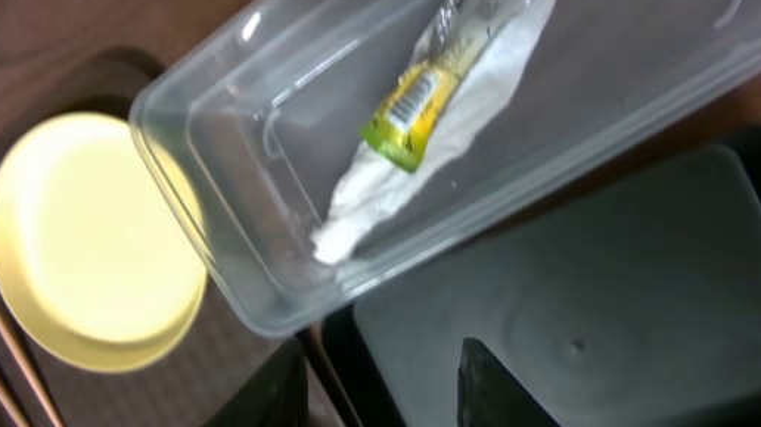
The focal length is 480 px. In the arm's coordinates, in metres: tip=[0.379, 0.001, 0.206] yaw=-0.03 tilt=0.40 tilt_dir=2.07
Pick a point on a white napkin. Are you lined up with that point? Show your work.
White napkin: at (375, 189)
Going straight down, the gripper lands at: (449, 235)
Error right in the picture ≈ -0.043 m
Error up in the picture ≈ 0.030 m
Picture right, in the arm's axes = (cos(yaw), sin(yaw)) = (cos(-0.03), sin(-0.03)) = (1.000, -0.030)
Picture up, in the arm's axes = (-sin(yaw), cos(yaw)) = (0.030, 1.000)
Move = error right × picture right + error up × picture up = -0.043 × (1.000, -0.030) + 0.030 × (0.030, 1.000) = (-0.042, 0.031) m
New position = tip + move = (0.379, 0.001) + (-0.042, 0.031) = (0.337, 0.032) m
Length of the move = √((-0.042)² + 0.031²) = 0.052 m
Lined up (within 0.02 m)? 0.052 ≥ 0.02, so no
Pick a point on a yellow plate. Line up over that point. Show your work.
Yellow plate: at (101, 273)
Going straight down, the gripper lands at: (449, 235)
Error right in the picture ≈ -0.258 m
Error up in the picture ≈ -0.039 m
Picture right, in the arm's axes = (cos(yaw), sin(yaw)) = (cos(-0.03), sin(-0.03)) = (1.000, -0.030)
Picture up, in the arm's axes = (-sin(yaw), cos(yaw)) = (0.030, 1.000)
Move = error right × picture right + error up × picture up = -0.258 × (1.000, -0.030) + (-0.039) × (0.030, 1.000) = (-0.259, -0.031) m
New position = tip + move = (0.379, 0.001) + (-0.259, -0.031) = (0.120, -0.030) m
Length of the move = √((-0.259)² + (-0.031)²) = 0.261 m
Already lined up (within 0.02 m)? 0.261 ≥ 0.02, so no
